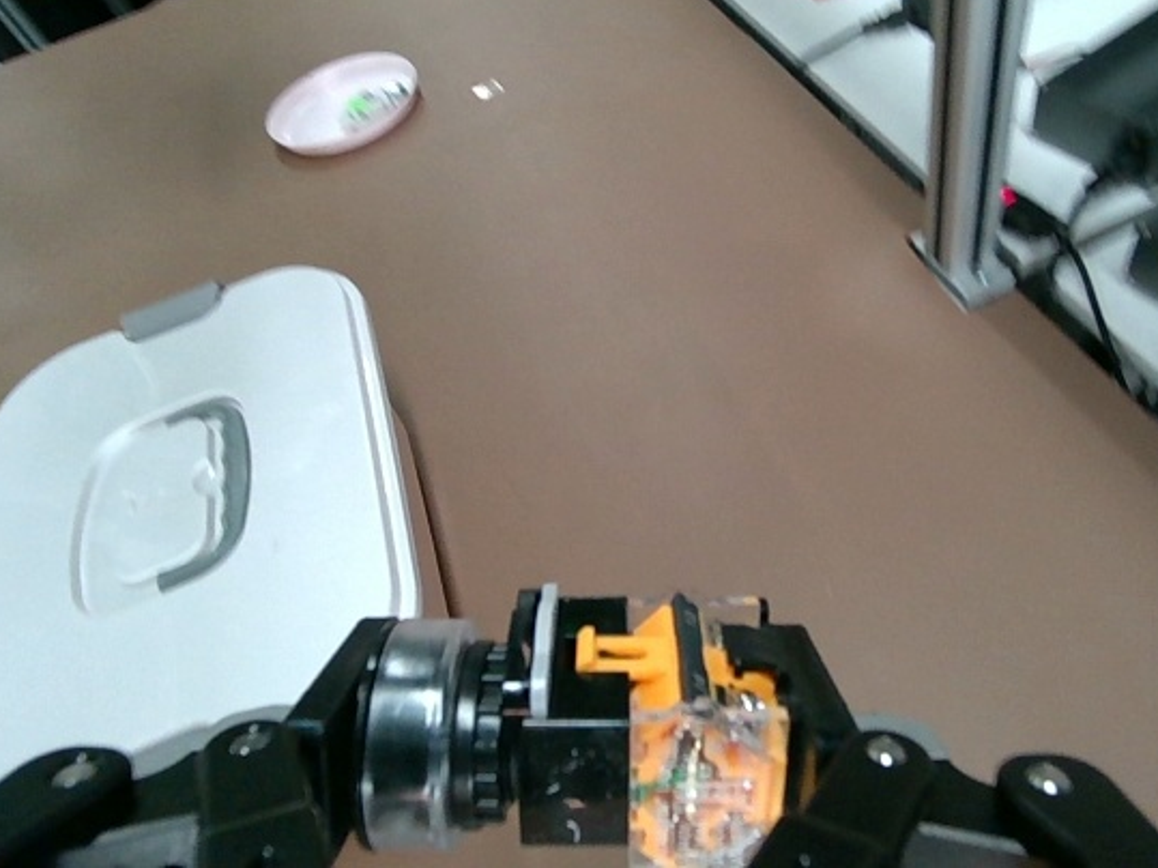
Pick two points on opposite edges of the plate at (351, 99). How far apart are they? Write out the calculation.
Real span ≈ 18.4 cm
Edge pixels: (273, 140), (416, 69)
Span in pixels = √((416 − 273)² + (140 − 69)²) = 160 px
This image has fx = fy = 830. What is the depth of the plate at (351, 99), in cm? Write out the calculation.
Distance = focal length × real span ÷ span in pixels = 830 × 18.4 ÷ 160 = 95.4 cm
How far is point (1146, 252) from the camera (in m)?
0.567
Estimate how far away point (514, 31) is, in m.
1.036
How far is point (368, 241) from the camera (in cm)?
81.1
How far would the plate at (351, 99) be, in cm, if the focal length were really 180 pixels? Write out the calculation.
Distance = focal length × real span ÷ span in pixels = 180 × 18.4 ÷ 160 = 20.7 cm
